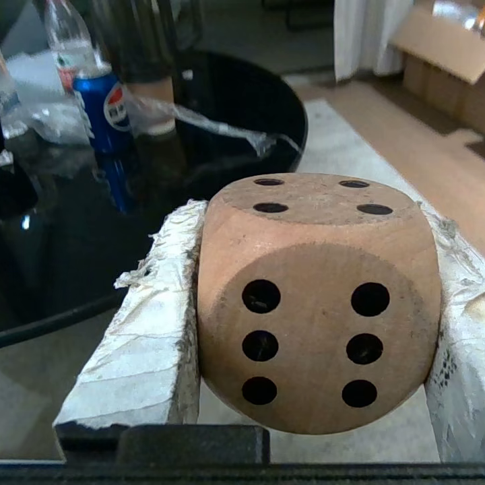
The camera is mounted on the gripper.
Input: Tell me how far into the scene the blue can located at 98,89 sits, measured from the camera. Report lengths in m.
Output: about 0.592 metres
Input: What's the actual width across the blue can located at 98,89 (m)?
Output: about 0.061 metres
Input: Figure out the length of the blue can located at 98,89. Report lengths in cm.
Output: about 12.0 centimetres
